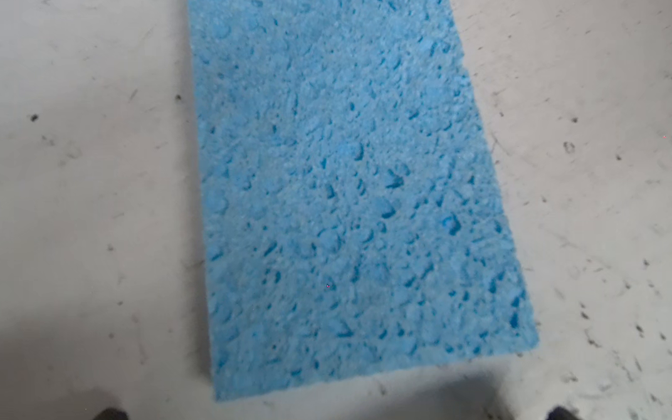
By my estimate, the spot at pixel [481, 340] is 10 cm from the camera.
By my estimate, the spot at pixel [558, 151] is 13 cm from the camera.
By my estimate, the spot at pixel [601, 185] is 12 cm from the camera.
